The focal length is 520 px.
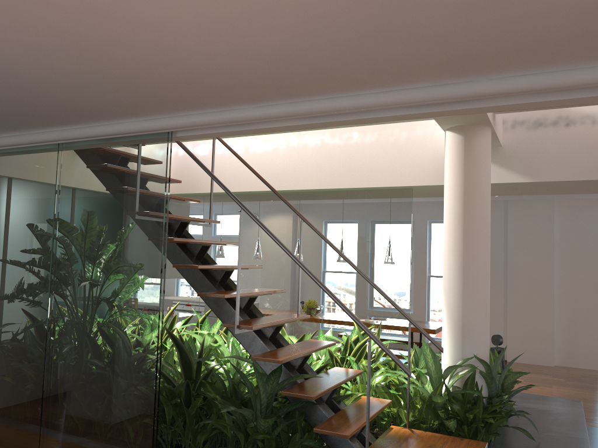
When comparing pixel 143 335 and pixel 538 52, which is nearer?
pixel 538 52

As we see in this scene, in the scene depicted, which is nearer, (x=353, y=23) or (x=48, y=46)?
(x=353, y=23)

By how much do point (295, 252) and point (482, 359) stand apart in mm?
2292

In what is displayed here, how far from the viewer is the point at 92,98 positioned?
2.60m

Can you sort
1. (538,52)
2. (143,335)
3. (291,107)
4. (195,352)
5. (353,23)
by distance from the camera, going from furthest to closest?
(195,352), (143,335), (291,107), (538,52), (353,23)

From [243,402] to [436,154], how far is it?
2.70 m

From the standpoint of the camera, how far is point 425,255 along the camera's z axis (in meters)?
9.31

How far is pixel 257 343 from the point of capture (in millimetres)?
3199

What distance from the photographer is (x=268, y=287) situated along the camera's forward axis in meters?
5.45

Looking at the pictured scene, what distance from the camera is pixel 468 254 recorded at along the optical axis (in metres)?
3.65

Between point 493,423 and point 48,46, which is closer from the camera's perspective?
point 48,46

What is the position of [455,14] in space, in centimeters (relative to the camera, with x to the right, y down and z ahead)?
(48, -65, 160)

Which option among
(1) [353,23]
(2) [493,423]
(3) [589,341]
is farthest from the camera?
(3) [589,341]

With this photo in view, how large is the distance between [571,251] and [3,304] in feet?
26.1

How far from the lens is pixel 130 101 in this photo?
2637 millimetres

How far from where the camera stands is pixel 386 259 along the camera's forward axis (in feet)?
16.1

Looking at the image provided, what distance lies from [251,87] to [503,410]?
270 centimetres

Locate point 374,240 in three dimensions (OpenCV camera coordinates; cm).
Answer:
(72, 15, 497)

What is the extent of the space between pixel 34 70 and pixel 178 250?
62.3 inches

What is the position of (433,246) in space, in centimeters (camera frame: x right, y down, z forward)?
(244, 41, 937)

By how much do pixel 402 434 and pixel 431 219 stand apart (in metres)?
6.56

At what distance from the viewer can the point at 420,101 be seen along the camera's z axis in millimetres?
2255

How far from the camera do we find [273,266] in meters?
5.44
